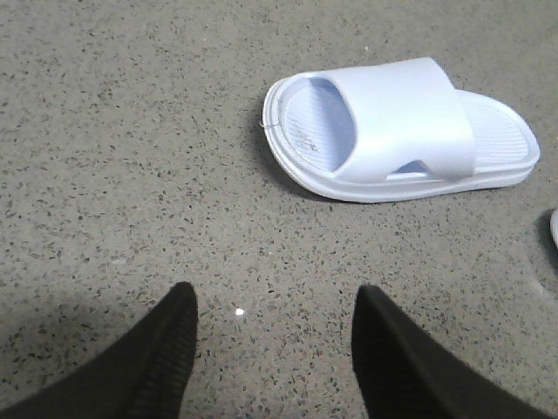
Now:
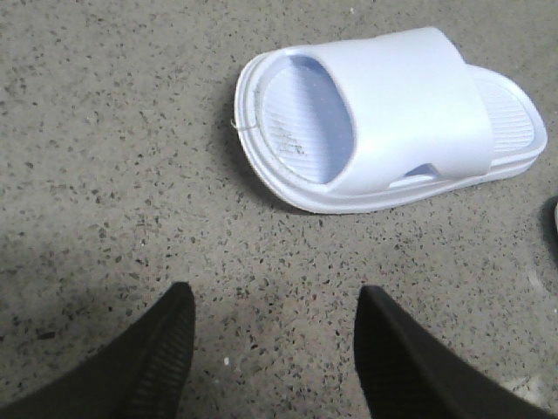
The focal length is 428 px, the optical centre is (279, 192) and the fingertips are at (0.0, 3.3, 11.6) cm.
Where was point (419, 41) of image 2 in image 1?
[415, 67]
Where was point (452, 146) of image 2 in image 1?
[438, 145]
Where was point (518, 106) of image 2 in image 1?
[514, 128]
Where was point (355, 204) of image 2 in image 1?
[359, 192]
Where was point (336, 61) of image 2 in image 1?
[344, 80]
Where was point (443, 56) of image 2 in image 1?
[434, 80]
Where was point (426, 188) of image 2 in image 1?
[423, 186]
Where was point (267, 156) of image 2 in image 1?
[285, 146]
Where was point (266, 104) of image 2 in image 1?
[288, 112]
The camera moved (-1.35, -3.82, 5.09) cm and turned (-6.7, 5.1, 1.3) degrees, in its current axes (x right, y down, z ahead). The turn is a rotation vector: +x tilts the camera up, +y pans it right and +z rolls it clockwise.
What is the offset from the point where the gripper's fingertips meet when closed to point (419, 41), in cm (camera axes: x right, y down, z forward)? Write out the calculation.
Match in image 1: (415, 67)
Lens distortion: small
Corrected for the turn = (415, 67) rotated by (6.7, -5.1, -1.3) degrees = (375, 12)
Disparity in x = 375 - 419 = -44 px
Pixels from centre = 375 - 279 = 96 px
Depth = (focal length * move right - pixels from centre * move ahead) / disparity = (428 * (-1.35) - 96 * 5.09) / (-44) = (-577.8 - 488.64) / (-44) = -1066.44 / (-44) = 24.2 cm
Right of the camera = (x - centre x) * depth / focal length = (419 - 279) * 24.2 / 428 = 7.9 cm
Down from the camera = (y - centre y) * depth / focal length = (41 - 192) * 24.2 / 428 = -8.5 cm
From the fingertips = (right, down, depth) - fingertips = (7.9, -8.5, 24.2) - (0.0, 3.3, 11.6) = (7.9, -11.8, 12.6) cm
If I closed now, would that point be between the fingertips? no
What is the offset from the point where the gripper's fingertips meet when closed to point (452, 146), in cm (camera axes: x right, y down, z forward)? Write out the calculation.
Match in image 1: (438, 145)
Lens distortion: small
Corrected for the turn = (438, 145) rotated by (6.7, -5.1, -1.3) degrees = (397, 92)
Disparity in x = 397 - 452 = -55 px
Pixels from centre = 397 - 279 = 118 px
Depth = (focal length * move right - pixels from centre * move ahead) / disparity = (428 * (-1.35) - 118 * 5.09) / (-55) = (-577.8 - 600.62) / (-55) = -1178.42 / (-55) = 21.4 cm
Right of the camera = (x - centre x) * depth / focal length = (452 - 279) * 21.4 / 428 = 8.7 cm
Down from the camera = (y - centre y) * depth / focal length = (146 - 192) * 21.4 / 428 = -2.3 cm
From the fingertips = (right, down, depth) - fingertips = (8.7, -2.3, 21.4) - (0.0, 3.3, 11.6) = (8.7, -5.6, 9.8) cm
If I closed now, would that point be between the fingertips? no
